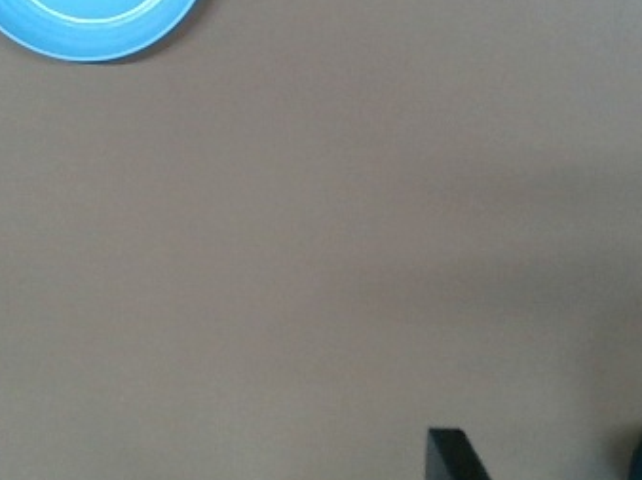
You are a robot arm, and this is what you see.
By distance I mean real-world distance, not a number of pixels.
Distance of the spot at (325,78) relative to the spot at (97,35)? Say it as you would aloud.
One hundred eighty millimetres
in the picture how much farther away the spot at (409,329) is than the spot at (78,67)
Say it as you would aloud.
Ninety-one millimetres
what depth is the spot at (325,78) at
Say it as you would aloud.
Five hundred seventy-four millimetres
